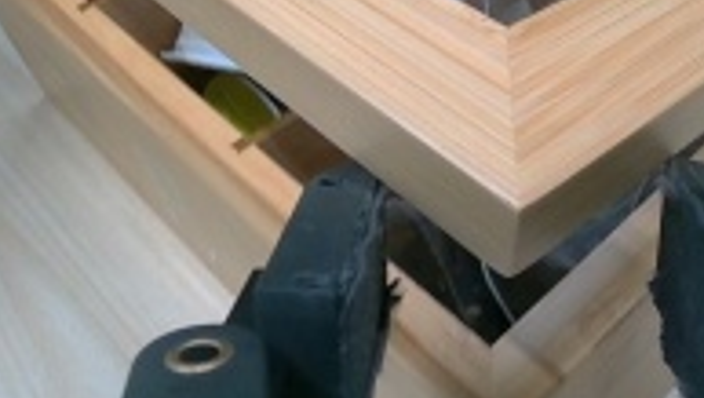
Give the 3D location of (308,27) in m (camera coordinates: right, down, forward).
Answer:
(-0.005, -0.021, 0.097)

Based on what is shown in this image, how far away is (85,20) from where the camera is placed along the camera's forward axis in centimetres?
20.1

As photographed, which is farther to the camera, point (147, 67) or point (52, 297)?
point (52, 297)

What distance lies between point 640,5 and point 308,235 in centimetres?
5.5

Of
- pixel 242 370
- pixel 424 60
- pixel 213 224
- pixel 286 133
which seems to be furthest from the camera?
pixel 213 224

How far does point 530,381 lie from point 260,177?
6.7cm

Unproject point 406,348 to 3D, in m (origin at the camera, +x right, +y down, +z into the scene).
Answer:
(0.009, 0.024, 0.130)

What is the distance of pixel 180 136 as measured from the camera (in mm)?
171

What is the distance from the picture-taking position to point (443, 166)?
8.0 centimetres

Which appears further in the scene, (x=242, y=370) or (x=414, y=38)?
(x=414, y=38)

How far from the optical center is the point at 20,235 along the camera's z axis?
0.858ft

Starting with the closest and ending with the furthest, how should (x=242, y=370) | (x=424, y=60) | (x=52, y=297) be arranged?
(x=242, y=370)
(x=424, y=60)
(x=52, y=297)

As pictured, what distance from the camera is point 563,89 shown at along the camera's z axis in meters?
0.086

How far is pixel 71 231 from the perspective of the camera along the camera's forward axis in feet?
0.848

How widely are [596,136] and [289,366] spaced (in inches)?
1.52

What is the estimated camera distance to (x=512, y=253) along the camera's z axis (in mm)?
79

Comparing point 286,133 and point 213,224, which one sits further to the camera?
point 213,224

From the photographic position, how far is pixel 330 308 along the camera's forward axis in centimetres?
7.0

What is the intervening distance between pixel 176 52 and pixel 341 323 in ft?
0.490

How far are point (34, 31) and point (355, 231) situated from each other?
0.176 meters

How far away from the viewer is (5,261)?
255 mm

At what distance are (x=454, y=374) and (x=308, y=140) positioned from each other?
6.4 cm

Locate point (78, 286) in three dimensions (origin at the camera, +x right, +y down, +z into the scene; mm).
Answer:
(-79, 25, 244)
